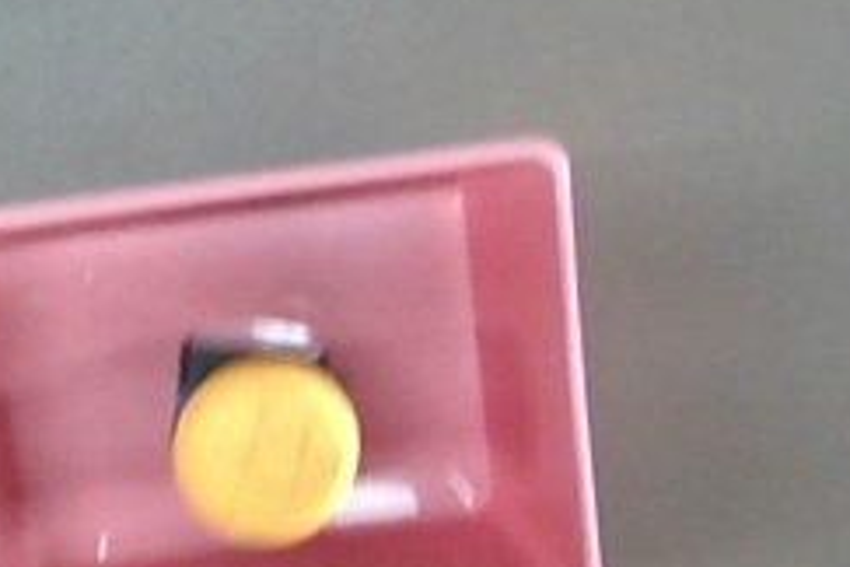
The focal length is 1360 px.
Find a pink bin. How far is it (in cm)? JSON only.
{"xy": [425, 264], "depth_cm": 35.9}
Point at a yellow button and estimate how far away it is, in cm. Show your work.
Location: (271, 425)
Endpoints: (265, 358), (265, 547)
Span in pixels = 547 - 358 = 189 px
True span ~ 4.0 cm
Depth = focal length * true span / span in pixels = 1360 * 4.0 / 189 = 28.8 cm
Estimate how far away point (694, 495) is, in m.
0.379
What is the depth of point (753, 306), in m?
0.370
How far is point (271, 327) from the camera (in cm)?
36.0
